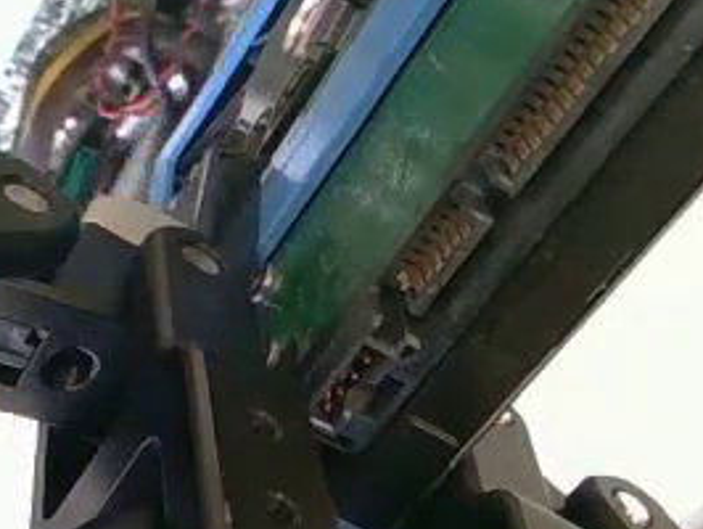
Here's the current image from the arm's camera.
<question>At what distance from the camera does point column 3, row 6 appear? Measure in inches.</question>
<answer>approximately 17.1 in</answer>
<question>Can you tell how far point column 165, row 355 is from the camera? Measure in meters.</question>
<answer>approximately 0.096 m</answer>
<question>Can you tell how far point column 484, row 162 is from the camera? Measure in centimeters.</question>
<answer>approximately 10.8 cm</answer>
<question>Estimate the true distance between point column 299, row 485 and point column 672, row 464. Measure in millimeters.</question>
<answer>approximately 567 mm</answer>
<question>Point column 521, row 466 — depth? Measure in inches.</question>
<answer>approximately 4.9 in</answer>
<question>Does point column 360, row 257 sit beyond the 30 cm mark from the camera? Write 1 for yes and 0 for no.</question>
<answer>0</answer>
